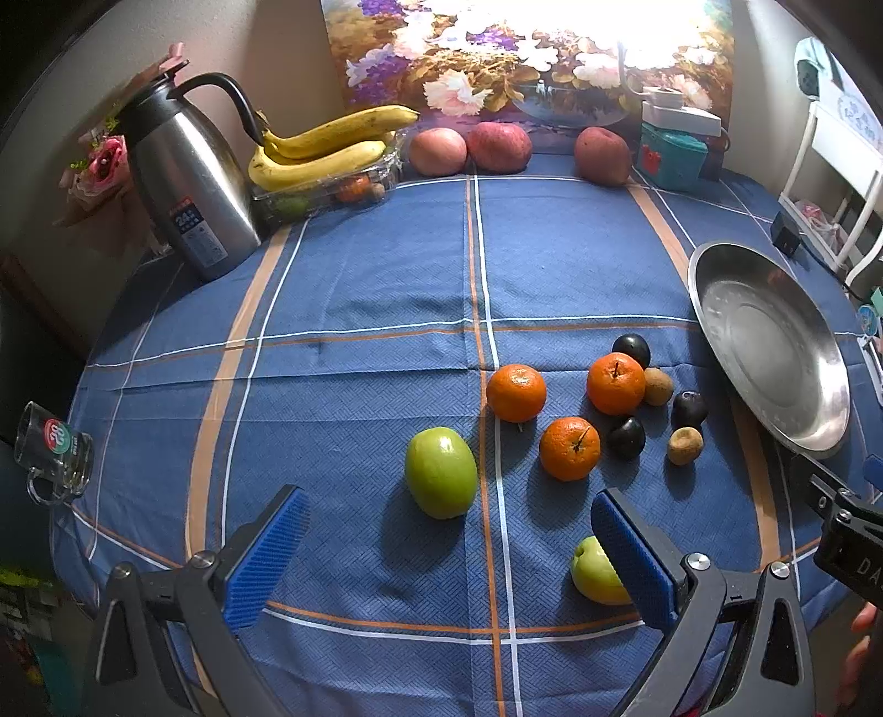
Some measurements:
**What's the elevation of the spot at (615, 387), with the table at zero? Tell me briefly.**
The spot at (615, 387) is 27 millimetres above the table.

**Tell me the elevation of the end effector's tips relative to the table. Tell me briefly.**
To bring its tips level with the table, the hand must descend 71 millimetres.

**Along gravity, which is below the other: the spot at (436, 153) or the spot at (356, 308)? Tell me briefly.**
Of the spot at (436, 153) and the spot at (356, 308), the spot at (356, 308) is lower.

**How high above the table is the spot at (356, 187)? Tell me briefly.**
The spot at (356, 187) is 24 millimetres above the table.

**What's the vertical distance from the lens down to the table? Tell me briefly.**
The camera is 202 millimetres above the table.

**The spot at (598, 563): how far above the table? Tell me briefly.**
Relative to the table, the height of the spot at (598, 563) is 29 millimetres.

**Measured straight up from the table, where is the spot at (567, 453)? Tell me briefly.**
Measured up from the table, the spot at (567, 453) is at 25 millimetres.

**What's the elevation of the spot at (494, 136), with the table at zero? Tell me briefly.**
The spot at (494, 136) is 51 millimetres above the table.

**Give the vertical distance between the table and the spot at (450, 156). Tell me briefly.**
Measured up from the table, the spot at (450, 156) is at 29 millimetres.

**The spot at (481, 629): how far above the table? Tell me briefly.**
The spot at (481, 629) is 0 millimetres above the table.

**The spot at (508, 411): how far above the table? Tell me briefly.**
Relative to the table, the height of the spot at (508, 411) is 19 millimetres.

